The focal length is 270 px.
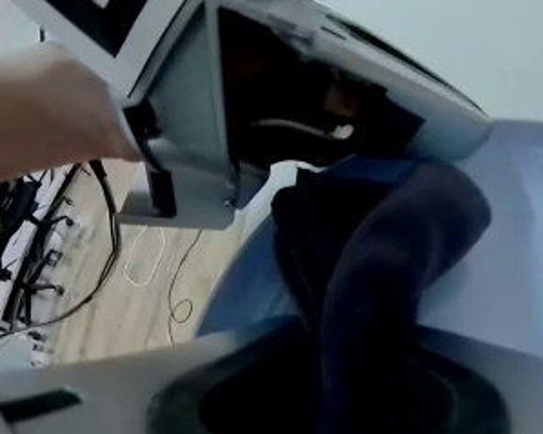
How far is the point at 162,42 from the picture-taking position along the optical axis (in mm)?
67

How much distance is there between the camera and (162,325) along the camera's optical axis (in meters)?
1.28

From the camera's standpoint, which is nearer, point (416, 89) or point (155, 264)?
point (416, 89)

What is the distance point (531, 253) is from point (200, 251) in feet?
4.41

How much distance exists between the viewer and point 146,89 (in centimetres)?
7.8

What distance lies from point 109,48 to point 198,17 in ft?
0.10

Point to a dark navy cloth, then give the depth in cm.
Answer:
[369, 262], 7.4 cm

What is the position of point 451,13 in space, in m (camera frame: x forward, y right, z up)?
(0.219, 0.199, 0.234)

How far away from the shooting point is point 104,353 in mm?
1390

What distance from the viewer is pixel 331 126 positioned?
0.10 meters

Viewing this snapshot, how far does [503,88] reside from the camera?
150 mm

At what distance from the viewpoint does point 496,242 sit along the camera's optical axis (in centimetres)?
10.6

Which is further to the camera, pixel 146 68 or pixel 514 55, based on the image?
pixel 514 55

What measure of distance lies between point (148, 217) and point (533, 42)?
343 mm

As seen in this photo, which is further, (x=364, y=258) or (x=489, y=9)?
(x=489, y=9)

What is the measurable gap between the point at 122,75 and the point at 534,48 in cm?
31.1

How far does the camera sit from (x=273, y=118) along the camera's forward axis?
0.11 m

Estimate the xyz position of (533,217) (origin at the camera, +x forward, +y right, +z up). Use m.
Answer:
(0.097, 0.126, -0.004)
